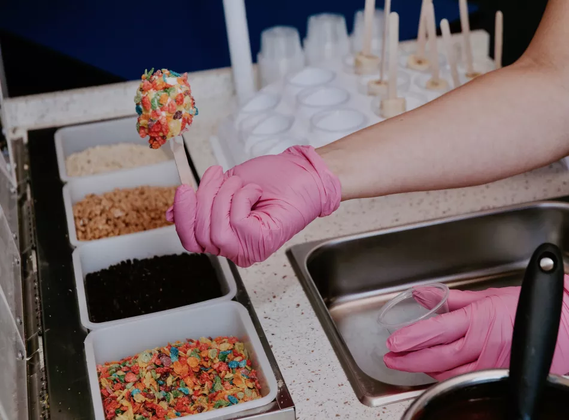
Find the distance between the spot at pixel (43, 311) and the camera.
0.832 m.
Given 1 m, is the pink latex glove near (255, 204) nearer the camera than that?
Yes.
